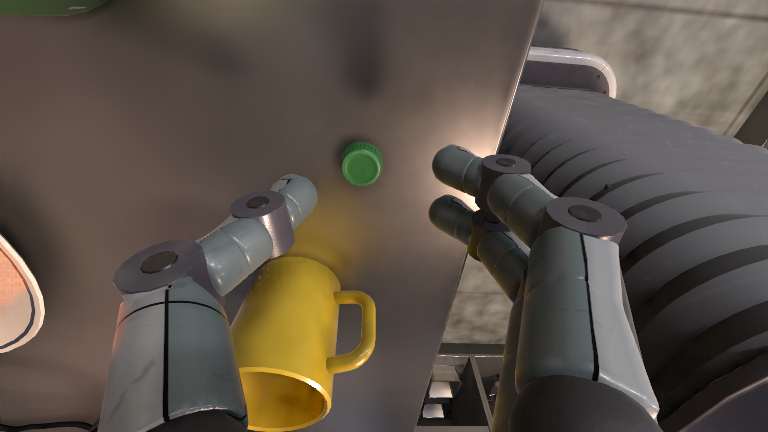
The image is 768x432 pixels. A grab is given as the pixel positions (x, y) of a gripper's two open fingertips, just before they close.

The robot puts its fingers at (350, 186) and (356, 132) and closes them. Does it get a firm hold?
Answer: Yes

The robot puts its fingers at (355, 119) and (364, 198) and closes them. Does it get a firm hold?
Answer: Yes

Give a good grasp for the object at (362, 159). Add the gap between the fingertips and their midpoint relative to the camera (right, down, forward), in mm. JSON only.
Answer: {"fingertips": [[323, 157], [397, 165]], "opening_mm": 47, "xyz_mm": [-15, -35, 191]}

